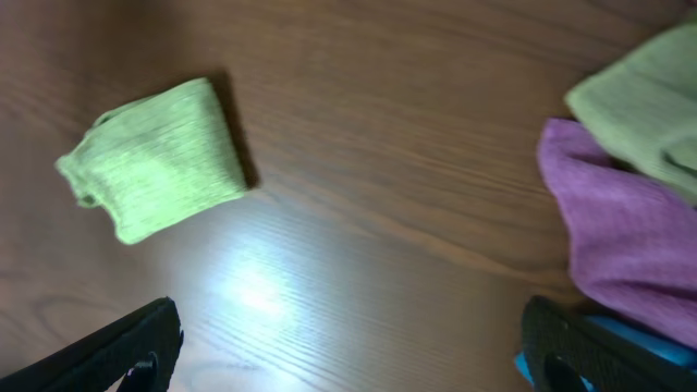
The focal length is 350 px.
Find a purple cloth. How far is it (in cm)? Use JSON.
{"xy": [630, 221], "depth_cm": 26.5}
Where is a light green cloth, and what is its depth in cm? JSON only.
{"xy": [150, 168], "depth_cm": 33.0}
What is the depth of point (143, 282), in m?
0.395
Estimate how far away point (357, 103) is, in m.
0.330
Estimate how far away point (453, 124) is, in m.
0.316
